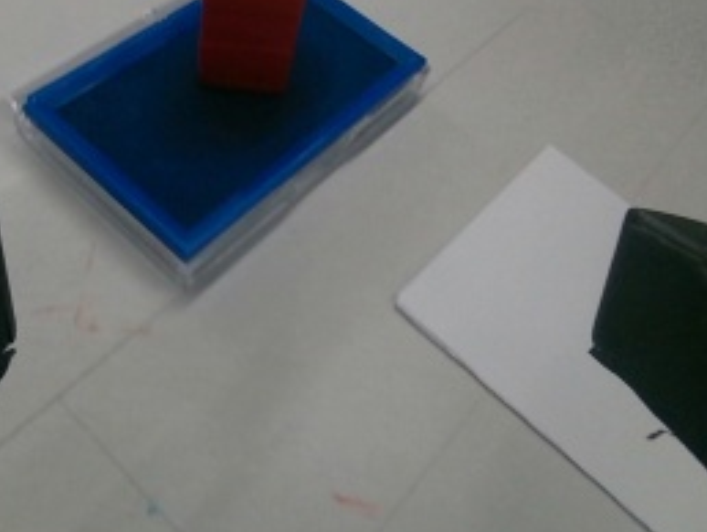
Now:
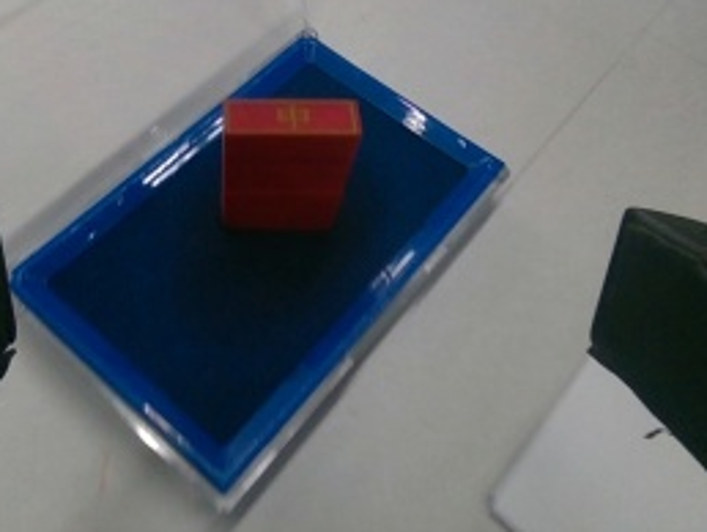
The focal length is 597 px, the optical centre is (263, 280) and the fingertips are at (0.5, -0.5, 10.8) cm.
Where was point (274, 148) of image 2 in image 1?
[241, 0]
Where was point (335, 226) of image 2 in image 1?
[287, 90]
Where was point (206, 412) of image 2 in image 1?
[177, 206]
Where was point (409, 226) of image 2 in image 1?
[347, 97]
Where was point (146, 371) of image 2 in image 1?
[131, 175]
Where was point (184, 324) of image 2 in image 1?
[163, 147]
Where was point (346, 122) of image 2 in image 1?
out of view
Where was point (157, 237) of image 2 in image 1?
[146, 85]
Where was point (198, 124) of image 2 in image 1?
[183, 9]
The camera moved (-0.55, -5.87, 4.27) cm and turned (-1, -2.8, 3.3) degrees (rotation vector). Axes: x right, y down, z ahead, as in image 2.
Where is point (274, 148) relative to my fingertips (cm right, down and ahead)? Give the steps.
Match in image 1: (241, 0)
Lens distortion: small
With the camera's turn undone = (241, 0) rotated by (1, 2.8, -3.3) degrees = (254, -12)
Disparity in y = -12 - 148 = -160 px
Pixels from centre = -12 - 280 = -292 px
Depth = (focal length * move down - pixels from centre * move ahead) / disparity = (597 * (-5.87) - (-292) * 4.27) / (-160) = (-3504.39 - (-1246.84)) / (-160) = -2257.55 / (-160) = 14.1 cm
Right of the camera = (x - centre x) * depth / focal length = (274 - 263) * 14.1 / 597 = 0.3 cm
Down from the camera = (y - centre y) * depth / focal length = (148 - 280) * 14.1 / 597 = -3.1 cm
Offset = (right, down, depth) - fingertips = (0.3, -3.1, 14.1) - (0.5, -0.5, 10.8) = (-0.2, -2.6, 3.3) cm
Would closing now pinch that exact spot? no
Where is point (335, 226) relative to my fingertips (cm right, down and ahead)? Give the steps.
Match in image 1: (287, 90)
Lens distortion: small
With the camera's turn undone = (287, 90) rotated by (1, 2.8, -3.3) degrees = (305, 76)
Disparity in y = 76 - 226 = -150 px
Pixels from centre = 76 - 280 = -204 px
Depth = (focal length * move down - pixels from centre * move ahead) / disparity = (597 * (-5.87) - (-204) * 4.27) / (-150) = (-3504.39 - (-871.08)) / (-150) = -2633.31 / (-150) = 17.6 cm
Right of the camera = (x - centre x) * depth / focal length = (335 - 263) * 17.6 / 597 = 2.1 cm
Down from the camera = (y - centre y) * depth / focal length = (226 - 280) * 17.6 / 597 = -1.6 cm
Offset = (right, down, depth) - fingertips = (2.1, -1.6, 17.6) - (0.5, -0.5, 10.8) = (1.6, -1.1, 6.8) cm
Would closing now pinch that exact spot? no
